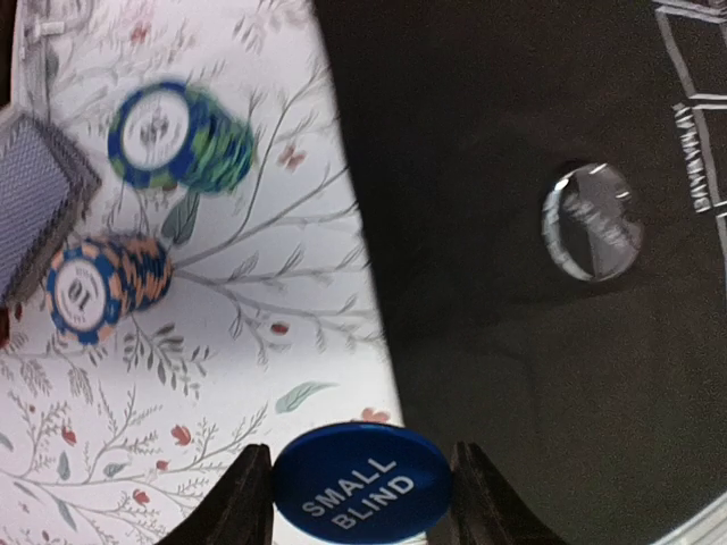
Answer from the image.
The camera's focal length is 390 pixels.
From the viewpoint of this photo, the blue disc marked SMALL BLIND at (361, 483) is 7.9 centimetres away.
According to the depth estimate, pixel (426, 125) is 17.3 centimetres from the camera.
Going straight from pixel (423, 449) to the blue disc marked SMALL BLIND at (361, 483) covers 1.7 centimetres.
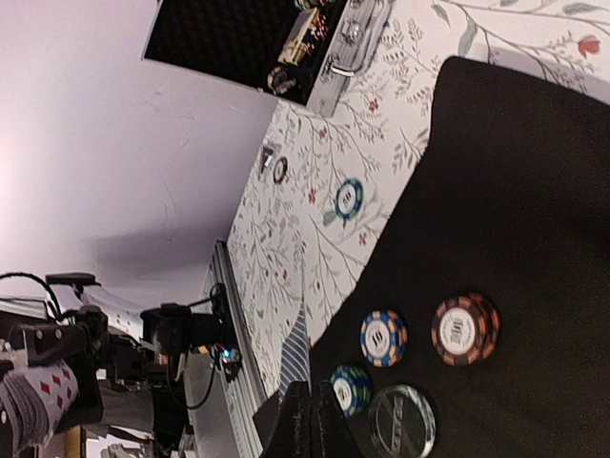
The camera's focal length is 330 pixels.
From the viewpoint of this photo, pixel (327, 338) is 29.8 centimetres away.
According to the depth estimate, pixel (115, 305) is 52.1 centimetres from the camera.
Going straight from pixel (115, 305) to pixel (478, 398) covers 58.6 centimetres.
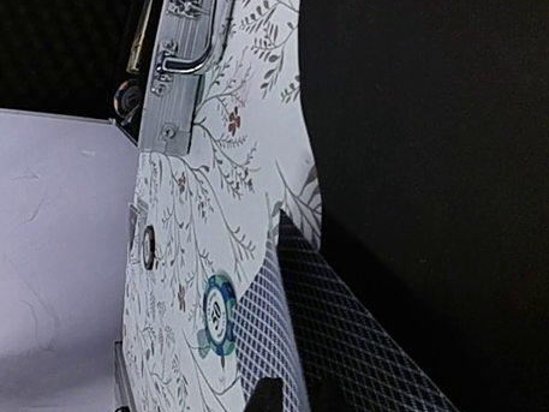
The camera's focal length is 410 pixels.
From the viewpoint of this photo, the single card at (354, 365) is 8.9 centimetres away.
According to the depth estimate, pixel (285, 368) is 10.7 centimetres from the camera.
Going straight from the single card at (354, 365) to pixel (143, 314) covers 33.1 centimetres.
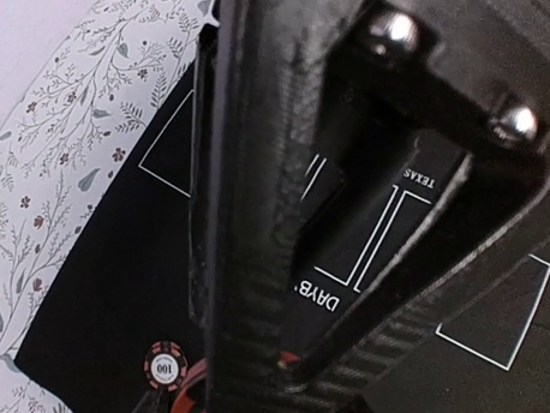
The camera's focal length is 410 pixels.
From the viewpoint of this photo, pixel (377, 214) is 33.9 centimetres away.
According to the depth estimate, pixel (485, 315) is 29.3 centimetres from the camera.
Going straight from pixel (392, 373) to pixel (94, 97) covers 44.2 centimetres.
